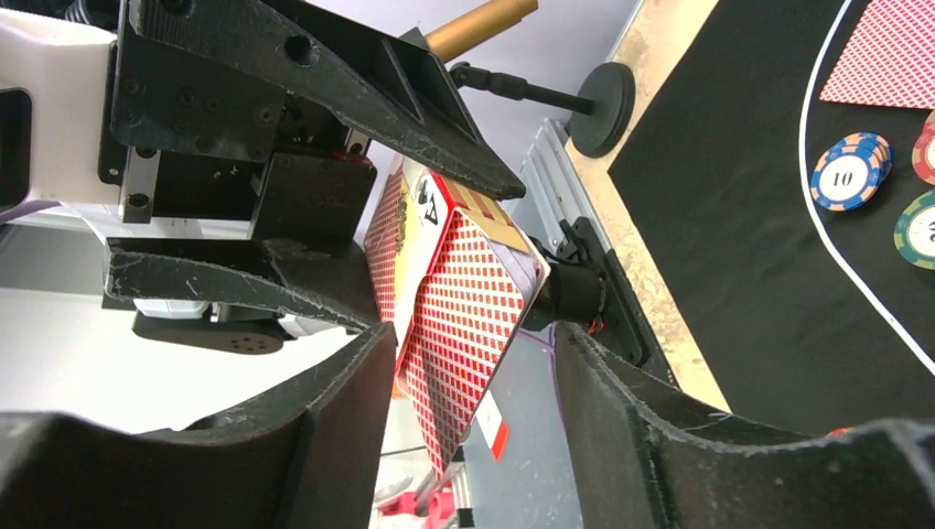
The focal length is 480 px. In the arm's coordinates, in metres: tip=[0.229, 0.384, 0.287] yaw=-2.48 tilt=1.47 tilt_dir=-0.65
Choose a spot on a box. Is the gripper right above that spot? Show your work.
Box: at (459, 297)
Where the gripper would land: (470, 355)
Error right in the image: about 0.022 m (measured in the arm's xy plane; from this camera angle, the point appears left of the landing spot)
Error up in the image: about 0.008 m
Image right, in the arm's axes = (cos(yaw), sin(yaw)) = (cos(-2.48), sin(-2.48)) = (-0.789, -0.614)
Image up, in the arm's axes = (-sin(yaw), cos(yaw)) = (0.614, -0.789)
Move = error right * image right + error up * image up = 0.022 * (-0.789, -0.614) + 0.008 * (0.614, -0.789) = (-0.012, -0.020) m
Goal = tip + move = (0.229, 0.384) + (-0.012, -0.020) = (0.217, 0.364) m
Distance to move = sqrt((-0.012)^2 + (-0.020)^2) = 0.023 m
Lined up (within 0.02 m)? 0.023 >= 0.02, so no
